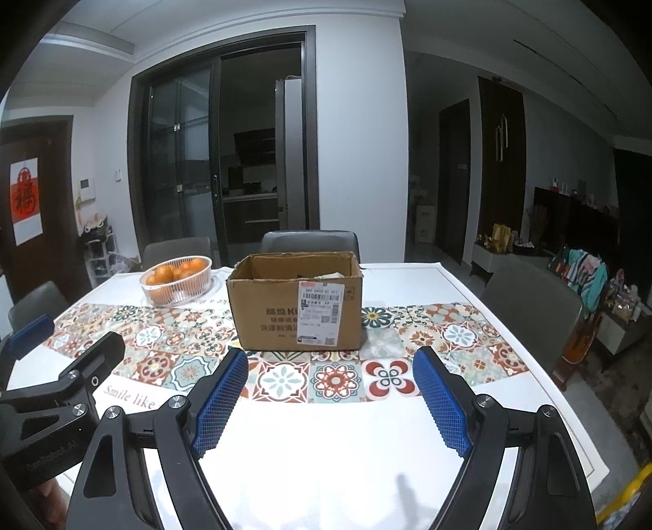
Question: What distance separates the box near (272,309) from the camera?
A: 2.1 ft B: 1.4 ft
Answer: B

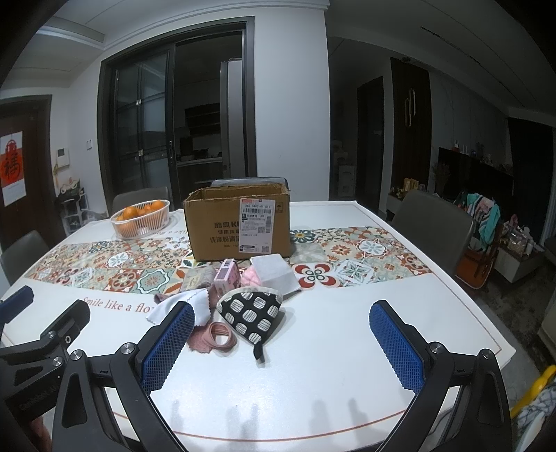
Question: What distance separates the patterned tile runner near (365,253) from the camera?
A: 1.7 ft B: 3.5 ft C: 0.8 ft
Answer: A

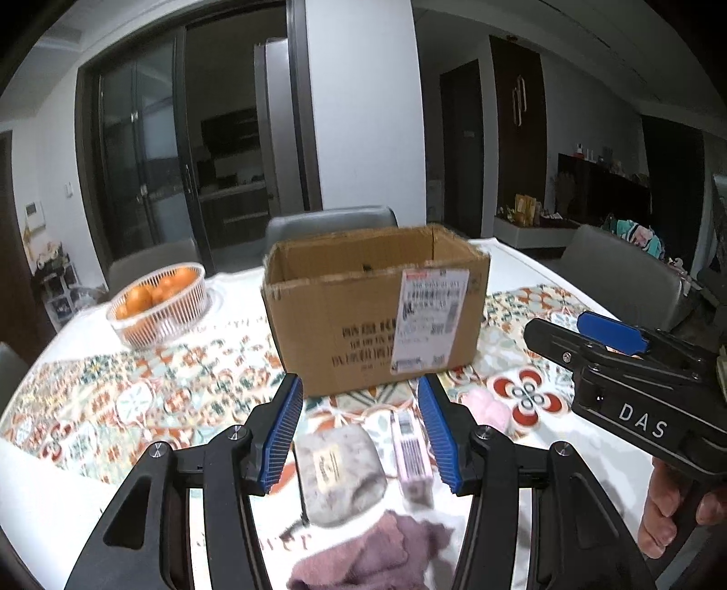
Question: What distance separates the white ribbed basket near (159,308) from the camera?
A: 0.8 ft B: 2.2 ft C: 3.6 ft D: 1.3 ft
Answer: D

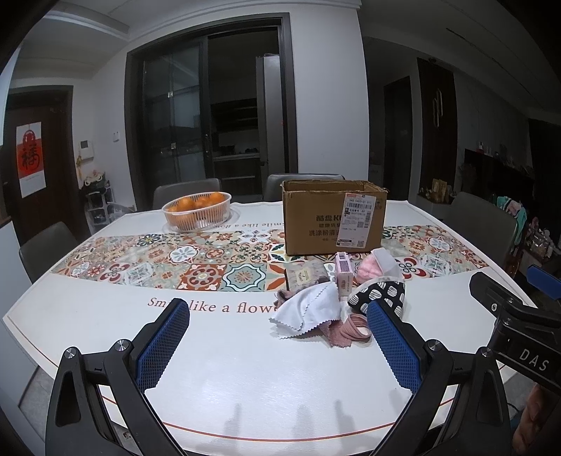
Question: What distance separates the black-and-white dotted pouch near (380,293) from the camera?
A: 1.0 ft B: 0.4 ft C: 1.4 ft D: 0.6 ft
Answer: A

